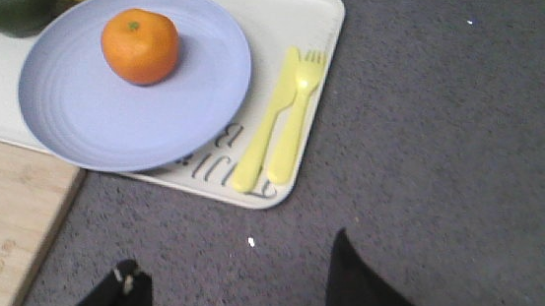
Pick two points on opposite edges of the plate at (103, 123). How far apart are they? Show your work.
Real span: about 23.3 cm
Edge pixels: (22, 118), (245, 39)
Span in pixels = sqrt((245 - 22)^2 + (118 - 39)^2) = 237 px
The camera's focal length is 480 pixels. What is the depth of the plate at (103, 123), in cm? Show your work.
Depth = focal length * real span / span in pixels = 480 * 23.3 / 237 = 47.2 cm
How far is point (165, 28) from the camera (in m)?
0.458
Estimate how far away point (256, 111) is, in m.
0.474
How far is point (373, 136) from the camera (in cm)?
45.5
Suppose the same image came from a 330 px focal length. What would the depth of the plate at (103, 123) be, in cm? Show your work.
Depth = focal length * real span / span in pixels = 330 * 23.3 / 237 = 32.4 cm
